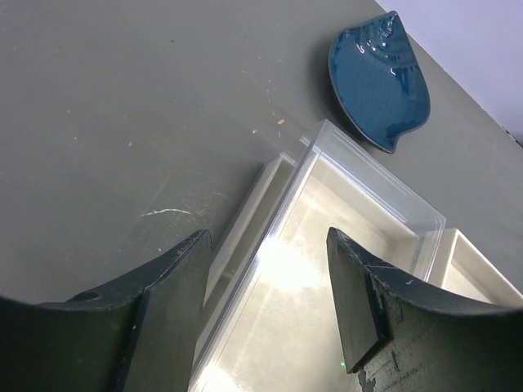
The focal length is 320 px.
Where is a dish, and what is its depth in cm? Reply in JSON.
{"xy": [380, 77], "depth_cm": 41.5}
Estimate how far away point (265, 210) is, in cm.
27.2
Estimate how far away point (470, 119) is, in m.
0.513
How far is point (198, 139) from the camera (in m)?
0.297
